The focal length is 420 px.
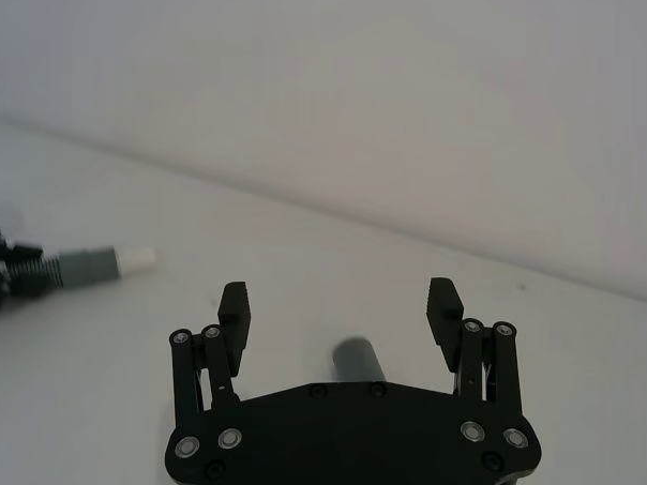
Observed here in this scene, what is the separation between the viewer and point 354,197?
43.5cm

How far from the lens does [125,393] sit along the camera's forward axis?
0.819 ft

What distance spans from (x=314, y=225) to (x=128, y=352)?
0.201 meters

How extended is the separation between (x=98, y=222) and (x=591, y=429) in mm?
410

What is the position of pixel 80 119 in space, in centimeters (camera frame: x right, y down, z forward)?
(-28.0, -14.2, 48.3)

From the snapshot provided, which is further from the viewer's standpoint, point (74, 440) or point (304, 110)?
point (304, 110)

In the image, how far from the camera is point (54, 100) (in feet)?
1.589

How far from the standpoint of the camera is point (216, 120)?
432 mm

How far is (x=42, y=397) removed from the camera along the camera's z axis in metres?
0.239

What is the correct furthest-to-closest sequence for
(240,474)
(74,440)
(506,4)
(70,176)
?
(70,176), (506,4), (74,440), (240,474)

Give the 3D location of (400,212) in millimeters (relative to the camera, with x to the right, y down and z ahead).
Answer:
(77, -30, 425)

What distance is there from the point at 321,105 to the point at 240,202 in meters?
0.123

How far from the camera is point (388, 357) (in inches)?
11.75

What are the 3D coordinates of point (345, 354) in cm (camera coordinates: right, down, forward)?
(1.5, 7.7, 28.8)

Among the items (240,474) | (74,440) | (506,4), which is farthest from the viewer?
(506,4)

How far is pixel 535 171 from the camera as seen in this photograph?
1.170 ft

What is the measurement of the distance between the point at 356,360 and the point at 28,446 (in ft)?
0.627

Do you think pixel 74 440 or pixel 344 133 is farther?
pixel 344 133

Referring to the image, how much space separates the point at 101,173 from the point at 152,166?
5.1cm

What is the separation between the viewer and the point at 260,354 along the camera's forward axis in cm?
28.8

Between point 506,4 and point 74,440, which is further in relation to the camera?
point 506,4

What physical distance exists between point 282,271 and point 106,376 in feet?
0.498

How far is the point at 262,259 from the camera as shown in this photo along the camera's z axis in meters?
0.363
